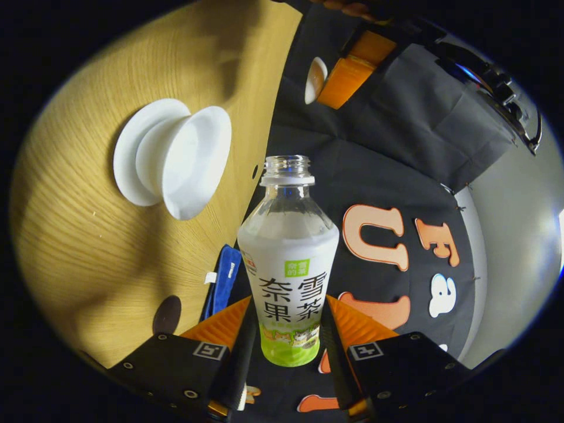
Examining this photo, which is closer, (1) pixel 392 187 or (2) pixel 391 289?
(2) pixel 391 289

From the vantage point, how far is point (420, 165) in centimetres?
83.7

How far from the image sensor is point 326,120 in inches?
30.71

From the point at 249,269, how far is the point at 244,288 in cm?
49.9

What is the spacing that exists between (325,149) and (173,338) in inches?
33.37

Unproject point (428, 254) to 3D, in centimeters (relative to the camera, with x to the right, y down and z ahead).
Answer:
(64.5, 21.2, 63.0)

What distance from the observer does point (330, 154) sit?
770mm

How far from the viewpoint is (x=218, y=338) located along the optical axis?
75 mm

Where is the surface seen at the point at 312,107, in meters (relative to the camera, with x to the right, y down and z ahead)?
(0.138, -0.557, 0.763)

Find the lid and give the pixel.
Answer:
(314, 79)

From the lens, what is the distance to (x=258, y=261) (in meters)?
0.083

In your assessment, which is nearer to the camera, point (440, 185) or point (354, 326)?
point (354, 326)

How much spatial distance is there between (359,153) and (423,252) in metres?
0.585

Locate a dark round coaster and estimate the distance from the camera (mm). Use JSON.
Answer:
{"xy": [167, 314], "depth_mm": 191}

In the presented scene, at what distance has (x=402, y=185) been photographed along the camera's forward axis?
0.776 meters

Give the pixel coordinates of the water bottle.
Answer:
(289,264)

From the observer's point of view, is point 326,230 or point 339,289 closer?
point 326,230

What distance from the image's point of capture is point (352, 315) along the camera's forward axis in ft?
0.316

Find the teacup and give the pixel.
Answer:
[192,161]

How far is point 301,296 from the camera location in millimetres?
86

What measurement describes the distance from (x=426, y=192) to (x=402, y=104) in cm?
55.0
